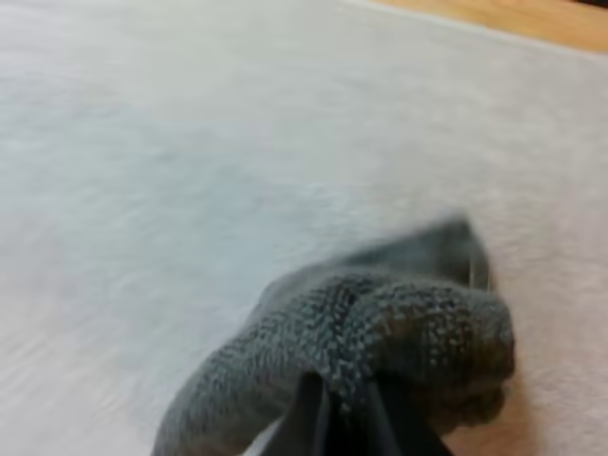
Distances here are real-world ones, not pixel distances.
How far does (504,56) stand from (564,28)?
56mm

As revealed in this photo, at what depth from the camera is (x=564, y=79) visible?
41.6cm

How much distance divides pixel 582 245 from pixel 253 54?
255 millimetres

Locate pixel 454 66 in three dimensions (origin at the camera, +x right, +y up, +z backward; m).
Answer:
(0.101, 0.121, -0.410)

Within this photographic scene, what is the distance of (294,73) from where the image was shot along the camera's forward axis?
1.300 ft

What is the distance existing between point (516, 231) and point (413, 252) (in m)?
0.07

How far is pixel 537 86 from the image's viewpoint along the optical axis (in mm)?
412

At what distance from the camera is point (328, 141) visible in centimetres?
38.5

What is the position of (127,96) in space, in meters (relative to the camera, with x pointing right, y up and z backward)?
(-0.120, 0.092, -0.382)

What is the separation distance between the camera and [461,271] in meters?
0.36

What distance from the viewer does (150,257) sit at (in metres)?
0.35

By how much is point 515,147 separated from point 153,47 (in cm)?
25.5

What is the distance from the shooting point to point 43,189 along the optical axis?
36.1cm

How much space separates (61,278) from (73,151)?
0.08 metres

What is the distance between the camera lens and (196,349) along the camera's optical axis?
341 millimetres

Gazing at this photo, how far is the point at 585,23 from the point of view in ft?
1.42

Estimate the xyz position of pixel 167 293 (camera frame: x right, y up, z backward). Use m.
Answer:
(-0.086, -0.034, -0.349)

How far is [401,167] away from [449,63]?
0.293 ft
